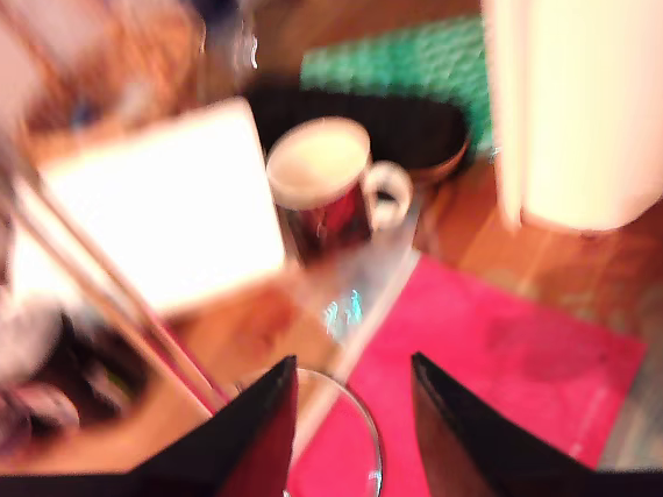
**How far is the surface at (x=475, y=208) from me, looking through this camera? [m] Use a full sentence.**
Looking through the camera, the surface at (x=475, y=208) is about 0.439 m away.

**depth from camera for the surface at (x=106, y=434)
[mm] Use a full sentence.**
The surface at (x=106, y=434) is at a depth of 395 mm.

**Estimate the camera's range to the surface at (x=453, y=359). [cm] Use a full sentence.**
The surface at (x=453, y=359) appears at a camera distance of 35.8 cm.

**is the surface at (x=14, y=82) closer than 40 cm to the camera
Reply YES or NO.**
NO

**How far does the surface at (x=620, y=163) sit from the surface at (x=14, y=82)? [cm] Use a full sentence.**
The straight-line distance between the surface at (x=14, y=82) and the surface at (x=620, y=163) is 60.4 cm.

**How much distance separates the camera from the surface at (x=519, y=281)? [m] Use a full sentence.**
The camera is separated from the surface at (x=519, y=281) by 0.384 m.

